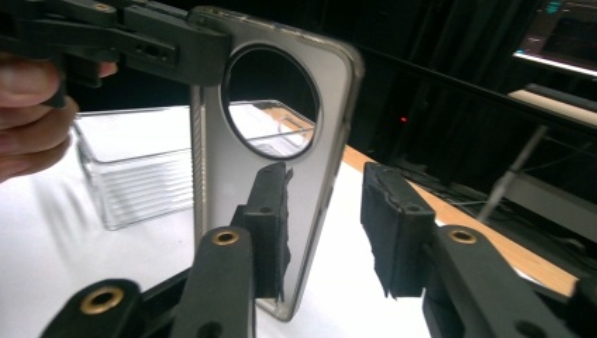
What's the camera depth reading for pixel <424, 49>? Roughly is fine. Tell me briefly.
153 centimetres from the camera.
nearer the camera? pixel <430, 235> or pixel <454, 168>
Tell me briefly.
Going with pixel <430, 235>.
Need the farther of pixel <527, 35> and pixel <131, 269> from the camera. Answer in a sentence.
Pixel <527, 35>, it's more distant.
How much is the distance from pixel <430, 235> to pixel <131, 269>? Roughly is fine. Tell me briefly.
About 25 centimetres, straight-line.
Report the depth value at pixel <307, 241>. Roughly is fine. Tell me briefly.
Estimated at 18 centimetres.
